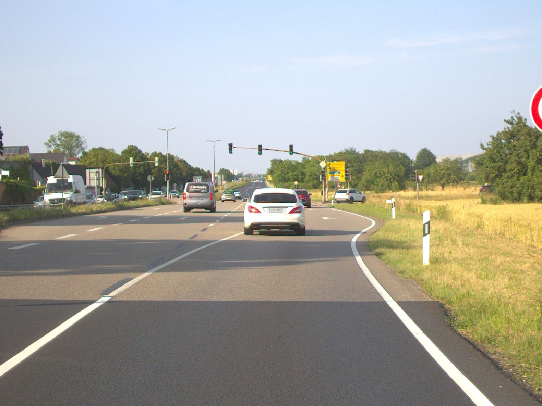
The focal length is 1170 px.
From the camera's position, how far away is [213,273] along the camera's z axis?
20063 millimetres

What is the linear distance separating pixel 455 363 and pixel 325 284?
797cm

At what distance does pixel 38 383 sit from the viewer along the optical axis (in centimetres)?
902

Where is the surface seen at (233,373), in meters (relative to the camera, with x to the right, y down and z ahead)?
(-0.30, 1.37, 9.49)

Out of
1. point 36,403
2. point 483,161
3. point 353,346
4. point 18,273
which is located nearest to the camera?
point 36,403

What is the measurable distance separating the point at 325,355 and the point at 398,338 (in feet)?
4.15

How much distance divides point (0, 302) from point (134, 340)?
4.04 m

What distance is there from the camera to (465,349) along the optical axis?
10966 mm

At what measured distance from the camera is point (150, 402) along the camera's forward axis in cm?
830

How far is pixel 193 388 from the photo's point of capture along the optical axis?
894 centimetres

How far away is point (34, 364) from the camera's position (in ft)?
32.7

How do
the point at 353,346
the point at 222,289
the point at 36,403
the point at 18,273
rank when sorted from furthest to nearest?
the point at 18,273
the point at 222,289
the point at 353,346
the point at 36,403

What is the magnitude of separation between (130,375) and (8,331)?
10.1 ft

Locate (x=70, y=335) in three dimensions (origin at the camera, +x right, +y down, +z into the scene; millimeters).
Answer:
(-2020, 1325, 11883)

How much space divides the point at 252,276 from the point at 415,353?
357 inches

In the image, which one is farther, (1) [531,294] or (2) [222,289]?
(2) [222,289]

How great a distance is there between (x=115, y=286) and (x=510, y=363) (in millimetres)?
8305

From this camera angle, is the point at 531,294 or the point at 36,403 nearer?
the point at 36,403

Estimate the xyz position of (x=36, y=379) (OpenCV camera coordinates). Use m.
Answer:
(-1.82, 1.36, 9.13)

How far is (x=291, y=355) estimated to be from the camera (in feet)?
34.6

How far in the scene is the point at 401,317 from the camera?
44.3ft

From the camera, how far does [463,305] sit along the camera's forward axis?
576 inches

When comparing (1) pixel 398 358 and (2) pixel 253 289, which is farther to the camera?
(2) pixel 253 289
